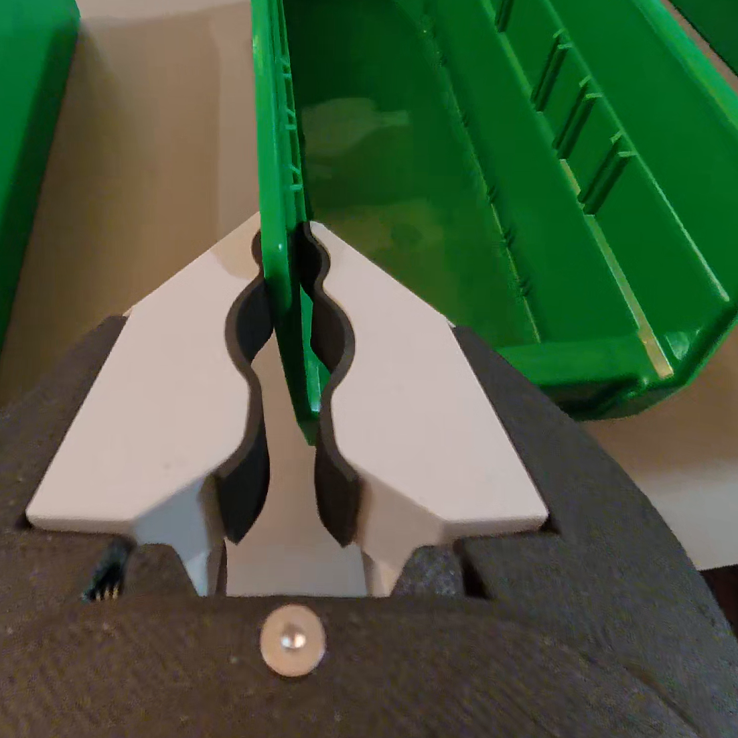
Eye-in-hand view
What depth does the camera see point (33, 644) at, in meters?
Roughly 0.052 meters.

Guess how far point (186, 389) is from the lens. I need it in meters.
Roughly 0.081 meters.

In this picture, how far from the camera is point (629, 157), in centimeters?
The camera is 14.8 centimeters from point (629, 157).

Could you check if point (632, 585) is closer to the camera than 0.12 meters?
Yes

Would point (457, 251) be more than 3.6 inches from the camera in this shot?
Yes

